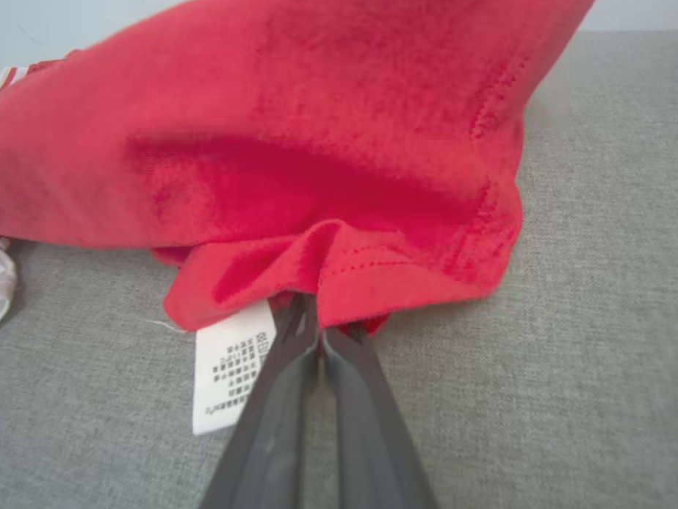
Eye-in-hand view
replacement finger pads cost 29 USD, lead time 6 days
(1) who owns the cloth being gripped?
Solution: can't tell from a photo
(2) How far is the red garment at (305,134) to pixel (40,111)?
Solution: 7.2cm.
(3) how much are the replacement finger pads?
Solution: 29 USD
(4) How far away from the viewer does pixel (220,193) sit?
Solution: 10.2cm.
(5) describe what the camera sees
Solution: A dark two-fingered gripper is at the edge of a piece of red fabric with a white printed label, over a grey textured surface.
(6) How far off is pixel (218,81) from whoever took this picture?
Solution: 8.8cm.
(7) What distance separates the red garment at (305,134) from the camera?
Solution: 9.5cm.
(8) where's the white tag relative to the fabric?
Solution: The white tag is sticking out from under the lower edge of the red fabric, on the grey surface.
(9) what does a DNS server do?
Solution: It translates domain names into IP addresses.
